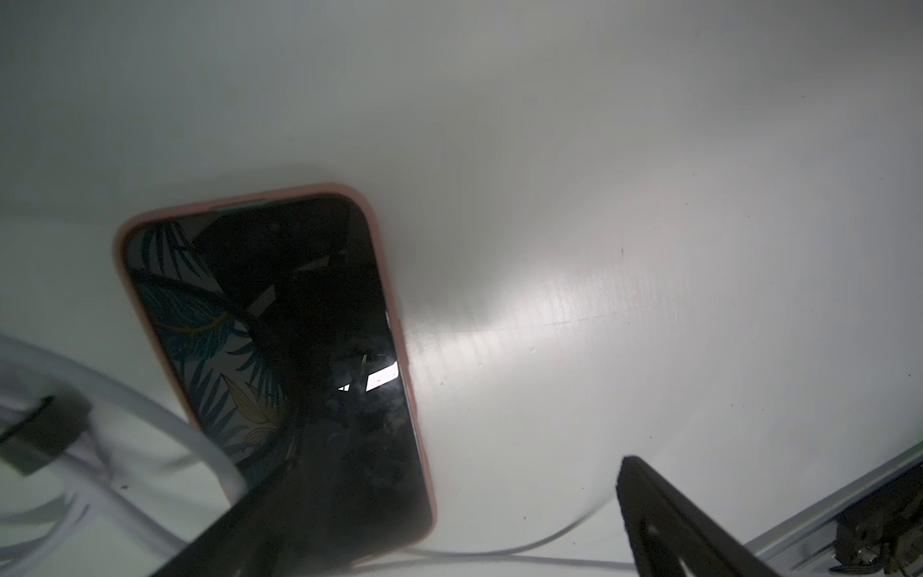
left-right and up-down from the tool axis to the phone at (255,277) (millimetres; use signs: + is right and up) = -65, 45
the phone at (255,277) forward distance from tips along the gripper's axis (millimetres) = 30
